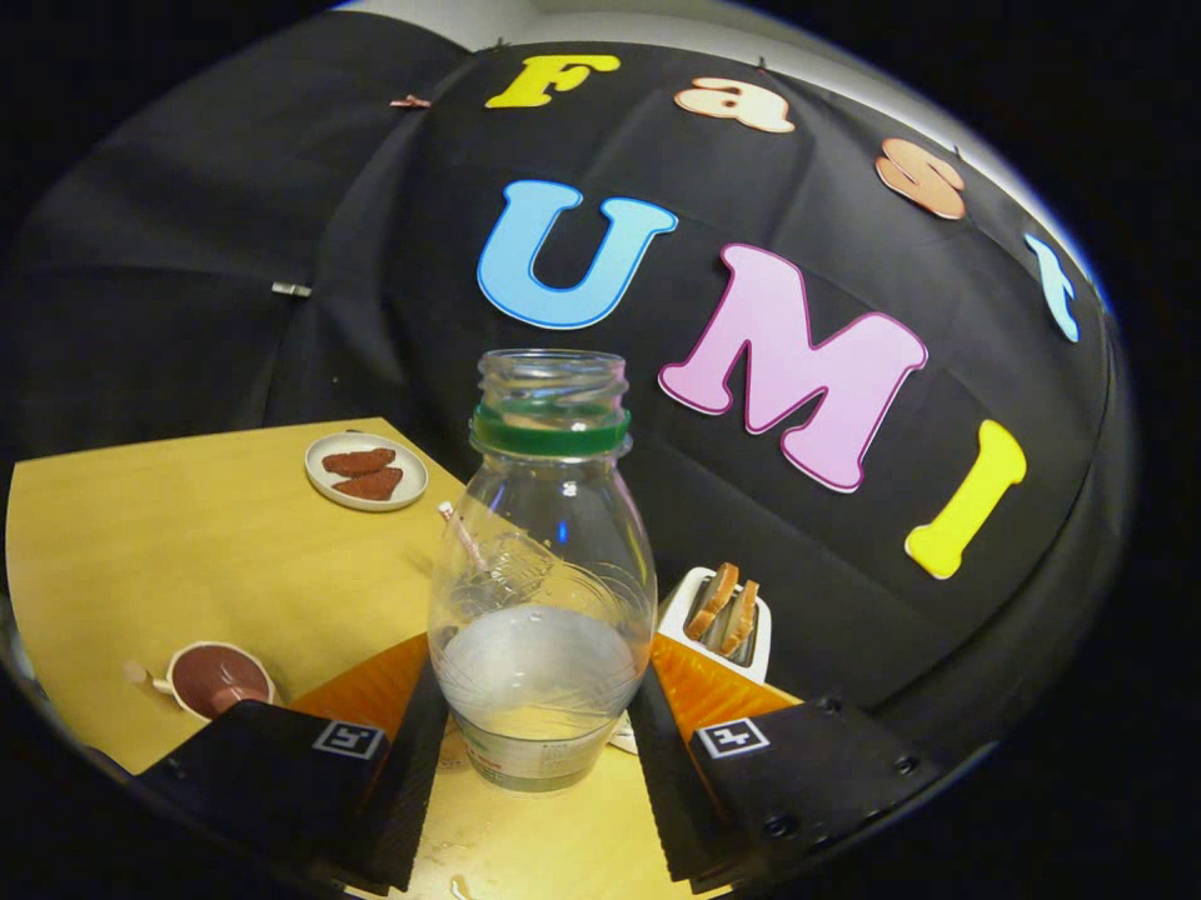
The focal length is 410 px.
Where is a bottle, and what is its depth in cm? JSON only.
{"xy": [546, 589], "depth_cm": 8.4}
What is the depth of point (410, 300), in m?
0.796
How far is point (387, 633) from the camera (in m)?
0.371
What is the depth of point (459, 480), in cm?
82.1
